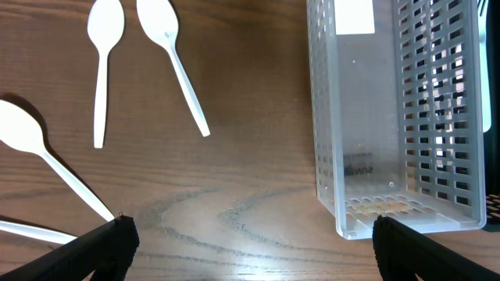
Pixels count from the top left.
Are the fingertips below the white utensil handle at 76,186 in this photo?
yes
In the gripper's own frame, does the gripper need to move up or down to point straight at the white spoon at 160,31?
up
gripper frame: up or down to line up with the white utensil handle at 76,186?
down
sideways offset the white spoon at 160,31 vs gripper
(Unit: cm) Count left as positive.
+10.1
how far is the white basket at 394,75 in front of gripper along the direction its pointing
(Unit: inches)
9.3
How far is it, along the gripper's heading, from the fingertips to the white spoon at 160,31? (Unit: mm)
232
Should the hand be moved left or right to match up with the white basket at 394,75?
right
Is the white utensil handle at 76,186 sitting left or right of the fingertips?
left
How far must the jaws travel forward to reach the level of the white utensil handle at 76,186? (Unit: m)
0.153
